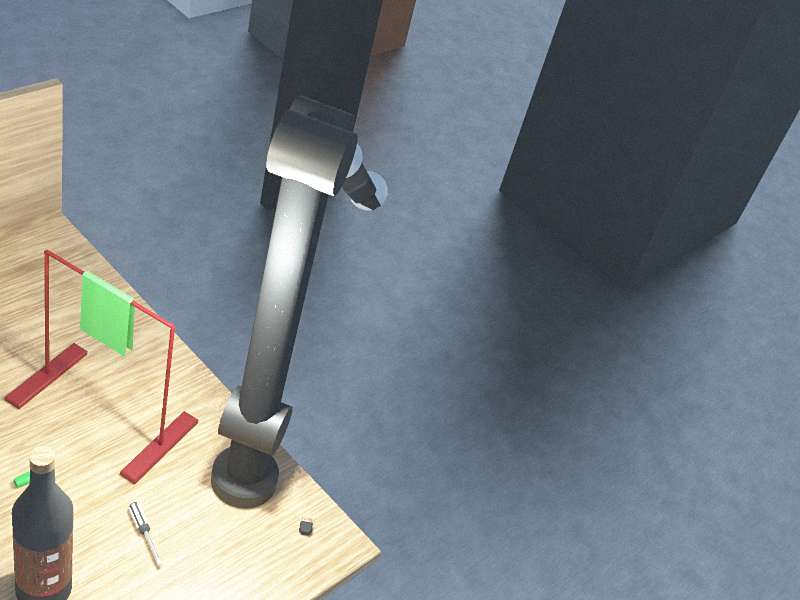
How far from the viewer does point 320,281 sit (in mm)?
3078

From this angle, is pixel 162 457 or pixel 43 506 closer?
pixel 43 506

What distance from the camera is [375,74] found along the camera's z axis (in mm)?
3943

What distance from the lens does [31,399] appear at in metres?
1.748

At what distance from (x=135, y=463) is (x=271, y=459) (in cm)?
21.1

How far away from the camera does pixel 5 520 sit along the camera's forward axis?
158.4 cm

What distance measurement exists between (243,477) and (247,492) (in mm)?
24

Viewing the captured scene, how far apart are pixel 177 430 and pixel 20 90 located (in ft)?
2.158

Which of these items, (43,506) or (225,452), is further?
(225,452)

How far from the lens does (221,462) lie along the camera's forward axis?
1699mm

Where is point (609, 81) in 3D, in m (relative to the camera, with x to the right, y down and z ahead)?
(0.602, -0.627, 3.104)

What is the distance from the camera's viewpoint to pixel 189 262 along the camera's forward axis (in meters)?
3.018

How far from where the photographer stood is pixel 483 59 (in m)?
4.193

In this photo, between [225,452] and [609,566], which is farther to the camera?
[609,566]

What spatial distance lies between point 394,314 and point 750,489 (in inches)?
41.92

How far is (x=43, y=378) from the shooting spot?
1.772 m

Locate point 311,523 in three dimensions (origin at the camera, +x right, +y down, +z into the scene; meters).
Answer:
(-0.138, 0.347, 1.680)
